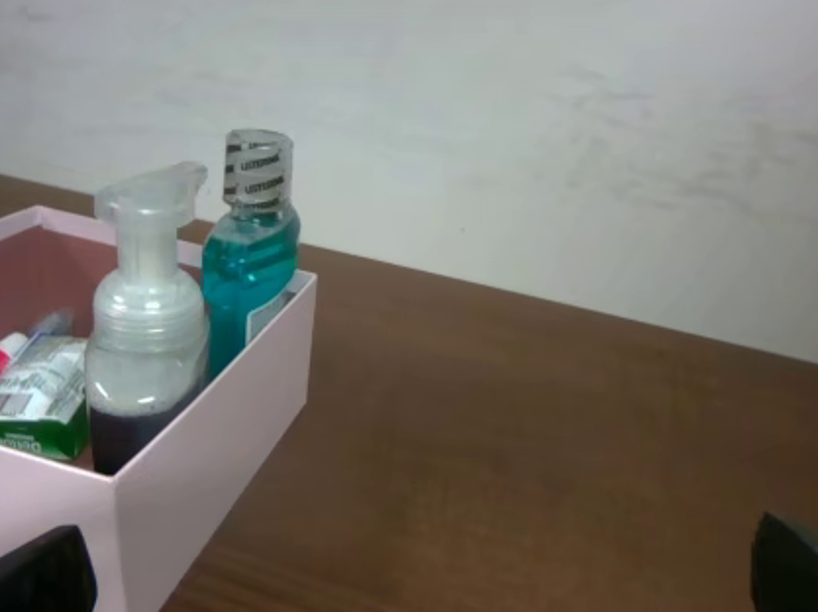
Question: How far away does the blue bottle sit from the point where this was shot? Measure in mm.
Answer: ~300 millimetres

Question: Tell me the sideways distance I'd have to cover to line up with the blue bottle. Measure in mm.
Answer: 70 millimetres left

